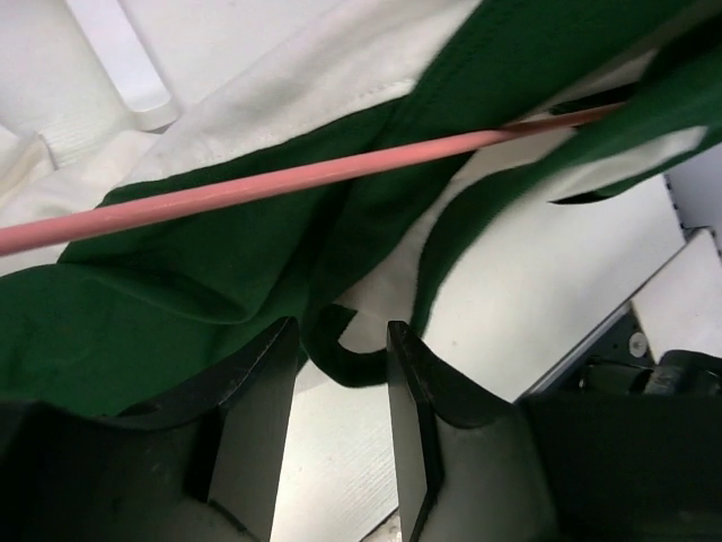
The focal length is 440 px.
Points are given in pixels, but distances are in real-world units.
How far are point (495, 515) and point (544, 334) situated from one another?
0.46 metres

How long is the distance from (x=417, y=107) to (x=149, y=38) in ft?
0.94

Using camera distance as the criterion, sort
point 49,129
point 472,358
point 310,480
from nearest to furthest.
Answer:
point 49,129
point 310,480
point 472,358

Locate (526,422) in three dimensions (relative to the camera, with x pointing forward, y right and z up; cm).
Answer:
(3.6, 1.4, -1.2)

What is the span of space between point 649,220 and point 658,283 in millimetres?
79

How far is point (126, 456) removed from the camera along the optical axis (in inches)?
1.84

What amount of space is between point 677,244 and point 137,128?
62.3cm

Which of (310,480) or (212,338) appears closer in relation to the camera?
(212,338)

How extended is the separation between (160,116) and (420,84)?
0.798ft

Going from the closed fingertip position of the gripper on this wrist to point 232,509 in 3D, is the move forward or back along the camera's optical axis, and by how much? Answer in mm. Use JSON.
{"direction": "back", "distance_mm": 72}

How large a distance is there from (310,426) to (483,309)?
19.8 centimetres

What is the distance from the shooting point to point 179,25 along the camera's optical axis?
1.036 ft

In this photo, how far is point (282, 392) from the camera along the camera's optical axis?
125mm

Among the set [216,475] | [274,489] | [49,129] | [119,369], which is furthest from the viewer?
[49,129]

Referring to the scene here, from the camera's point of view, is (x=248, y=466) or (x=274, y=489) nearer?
(x=248, y=466)

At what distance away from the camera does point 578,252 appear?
19.09 inches

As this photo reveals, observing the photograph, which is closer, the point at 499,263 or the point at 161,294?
the point at 161,294

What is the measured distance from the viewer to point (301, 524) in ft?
1.16

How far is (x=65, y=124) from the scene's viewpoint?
28.7 centimetres

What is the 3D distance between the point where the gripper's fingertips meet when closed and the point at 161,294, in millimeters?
84

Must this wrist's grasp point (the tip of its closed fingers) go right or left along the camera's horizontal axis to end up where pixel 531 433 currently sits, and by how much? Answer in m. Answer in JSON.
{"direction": "right", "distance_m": 0.020}

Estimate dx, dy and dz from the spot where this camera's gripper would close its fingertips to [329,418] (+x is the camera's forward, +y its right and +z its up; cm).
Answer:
(21.5, -1.6, -9.9)

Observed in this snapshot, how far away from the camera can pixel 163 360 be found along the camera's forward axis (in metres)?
0.26

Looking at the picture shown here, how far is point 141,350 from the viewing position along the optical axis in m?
0.26

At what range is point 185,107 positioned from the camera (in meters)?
0.32

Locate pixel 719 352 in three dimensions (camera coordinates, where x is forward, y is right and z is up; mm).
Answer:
(593, 494, -102)

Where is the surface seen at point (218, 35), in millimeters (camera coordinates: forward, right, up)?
(327, -104, 181)
